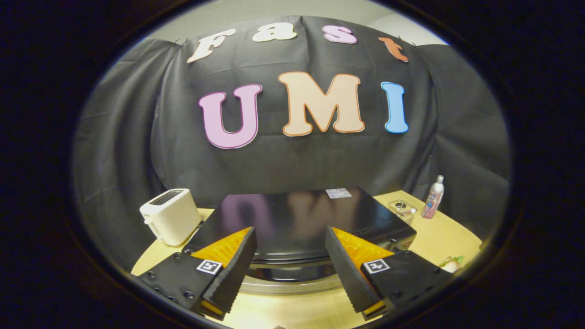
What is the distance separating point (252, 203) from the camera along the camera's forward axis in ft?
0.94

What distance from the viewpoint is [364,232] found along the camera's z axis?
0.17 m

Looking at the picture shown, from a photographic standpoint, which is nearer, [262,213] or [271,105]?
[262,213]

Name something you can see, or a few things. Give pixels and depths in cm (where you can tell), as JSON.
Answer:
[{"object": "toaster oven", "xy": [301, 219], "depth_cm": 22.4}, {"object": "bottle", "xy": [433, 197]}, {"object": "light wooden table", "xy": [448, 237]}]

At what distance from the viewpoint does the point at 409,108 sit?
0.55 meters

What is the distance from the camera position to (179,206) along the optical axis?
14.41 inches

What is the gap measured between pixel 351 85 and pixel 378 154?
0.38m

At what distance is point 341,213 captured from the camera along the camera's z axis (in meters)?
0.23

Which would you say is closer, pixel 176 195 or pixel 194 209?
pixel 176 195

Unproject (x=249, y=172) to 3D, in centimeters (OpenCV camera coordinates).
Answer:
(-19.0, 0.6, 59.9)

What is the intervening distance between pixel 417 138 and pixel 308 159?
62.9 centimetres

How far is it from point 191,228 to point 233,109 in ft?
1.81

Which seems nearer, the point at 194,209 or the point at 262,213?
the point at 262,213

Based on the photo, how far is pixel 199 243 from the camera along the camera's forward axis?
0.487 ft

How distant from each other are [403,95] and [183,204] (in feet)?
3.64

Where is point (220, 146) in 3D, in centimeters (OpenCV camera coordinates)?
(-31.7, -11.4, 56.5)

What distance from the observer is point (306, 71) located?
48.5 centimetres

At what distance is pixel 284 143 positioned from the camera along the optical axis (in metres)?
0.57
